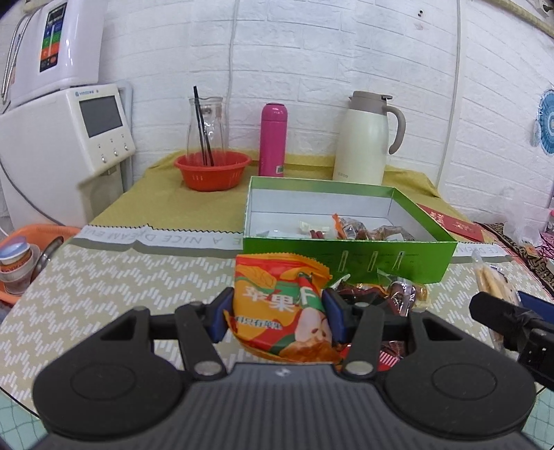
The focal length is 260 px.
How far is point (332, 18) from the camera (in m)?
0.496
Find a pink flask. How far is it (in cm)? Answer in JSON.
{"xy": [274, 113], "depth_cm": 54.6}
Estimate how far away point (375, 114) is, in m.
0.528
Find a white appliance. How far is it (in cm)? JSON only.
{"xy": [78, 139], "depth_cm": 38.7}
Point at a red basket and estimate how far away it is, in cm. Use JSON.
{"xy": [204, 178], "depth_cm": 51.8}
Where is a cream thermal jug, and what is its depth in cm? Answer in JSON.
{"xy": [360, 160], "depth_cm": 57.4}
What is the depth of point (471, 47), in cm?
49.9
